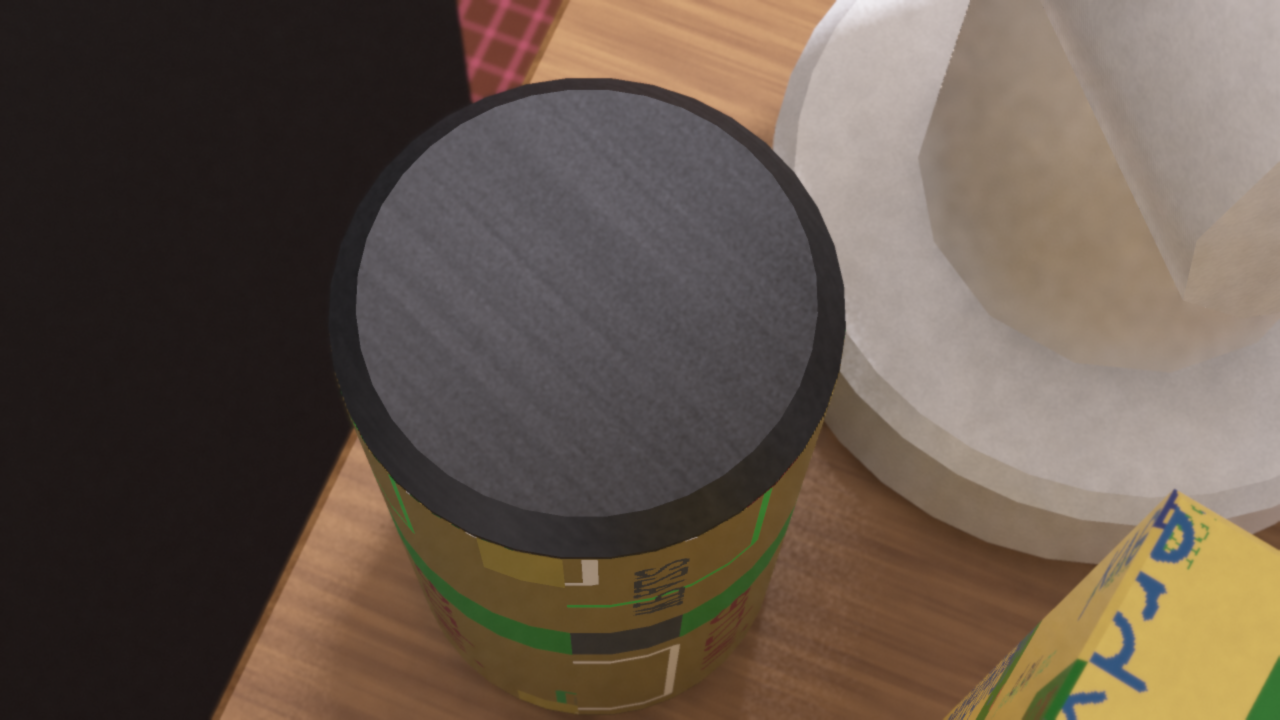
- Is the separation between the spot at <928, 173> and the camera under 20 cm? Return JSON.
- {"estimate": false}
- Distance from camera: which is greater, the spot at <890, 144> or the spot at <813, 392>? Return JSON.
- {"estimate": "spot at <890, 144>"}
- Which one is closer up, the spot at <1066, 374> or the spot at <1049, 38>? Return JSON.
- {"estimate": "spot at <1049, 38>"}
